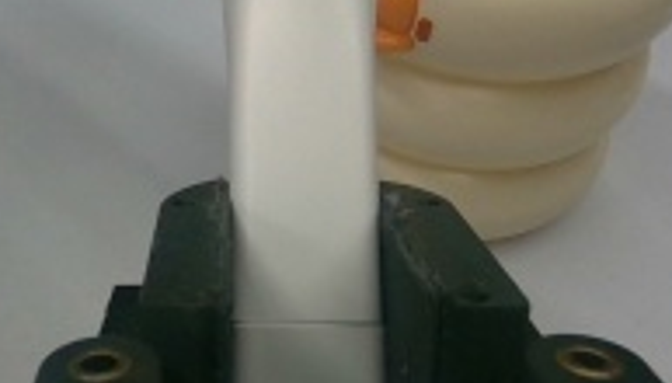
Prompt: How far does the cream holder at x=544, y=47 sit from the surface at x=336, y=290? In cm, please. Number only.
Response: 11.8

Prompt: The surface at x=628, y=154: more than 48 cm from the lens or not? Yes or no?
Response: no

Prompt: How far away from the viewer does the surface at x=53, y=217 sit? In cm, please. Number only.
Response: 23.8

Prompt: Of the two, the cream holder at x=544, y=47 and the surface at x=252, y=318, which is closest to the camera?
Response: surface at x=252, y=318

